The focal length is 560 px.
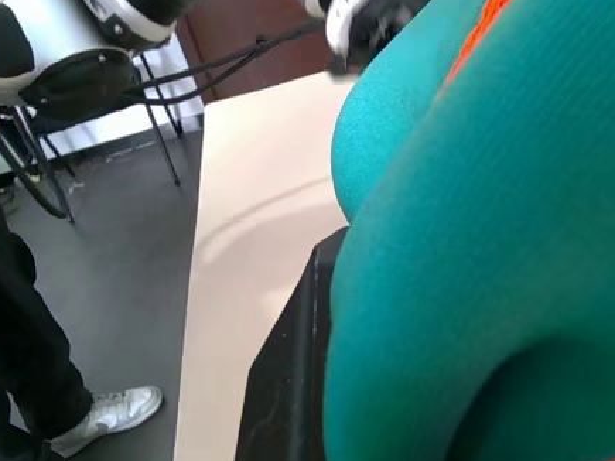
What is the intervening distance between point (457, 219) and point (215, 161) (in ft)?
1.801

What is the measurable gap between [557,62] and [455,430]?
0.039m

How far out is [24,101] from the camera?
1.128ft

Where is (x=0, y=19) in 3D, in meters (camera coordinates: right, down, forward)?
(-0.174, -0.120, 0.317)

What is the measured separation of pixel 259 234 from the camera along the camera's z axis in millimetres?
472

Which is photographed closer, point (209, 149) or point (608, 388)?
point (608, 388)

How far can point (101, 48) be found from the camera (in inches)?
13.19

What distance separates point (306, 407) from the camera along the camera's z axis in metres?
0.061

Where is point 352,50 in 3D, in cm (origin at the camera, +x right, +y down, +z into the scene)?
(2.3, -9.0, 27.4)

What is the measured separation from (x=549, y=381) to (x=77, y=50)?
1.108 feet

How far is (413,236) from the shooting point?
0.057m

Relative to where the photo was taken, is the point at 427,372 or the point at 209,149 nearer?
the point at 427,372

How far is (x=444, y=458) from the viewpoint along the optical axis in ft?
0.192

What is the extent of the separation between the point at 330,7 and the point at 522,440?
26.5 cm

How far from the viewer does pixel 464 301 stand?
0.182ft

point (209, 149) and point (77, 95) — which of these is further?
point (209, 149)

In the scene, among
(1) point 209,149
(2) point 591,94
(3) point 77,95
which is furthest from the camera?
(1) point 209,149

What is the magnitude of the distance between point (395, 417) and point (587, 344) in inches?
0.84

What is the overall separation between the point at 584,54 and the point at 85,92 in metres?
0.347

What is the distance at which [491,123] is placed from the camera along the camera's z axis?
5.6 centimetres

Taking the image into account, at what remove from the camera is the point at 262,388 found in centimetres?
6.8

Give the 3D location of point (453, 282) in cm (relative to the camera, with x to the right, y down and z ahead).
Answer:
(1.5, 0.5, 5.6)

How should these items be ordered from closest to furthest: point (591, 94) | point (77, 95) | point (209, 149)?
point (591, 94), point (77, 95), point (209, 149)
